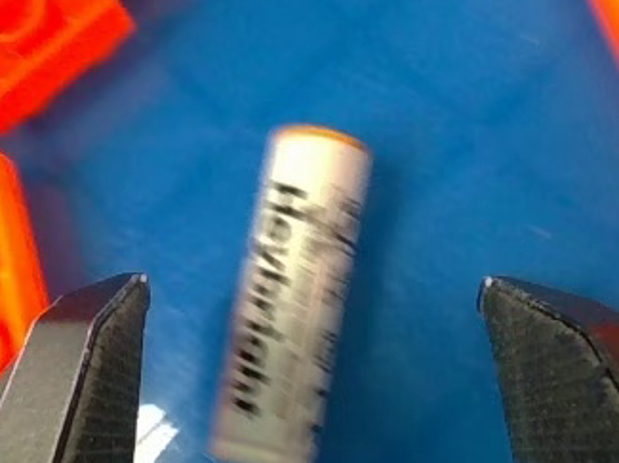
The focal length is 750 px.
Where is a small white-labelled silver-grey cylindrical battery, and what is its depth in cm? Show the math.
Pixel: (290, 298)
Edges: (239, 291), (341, 311)
Apparent size = √((341 − 239)² + (311 − 291)²) = 104 px
Actual size ≈ 1.6 cm
Distance from the camera = focal length × actual size ÷ apparent size = 750 × 1.6 ÷ 104 = 11.5 cm
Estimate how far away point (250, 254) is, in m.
0.13
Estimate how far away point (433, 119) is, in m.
0.12
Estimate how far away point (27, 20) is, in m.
0.14
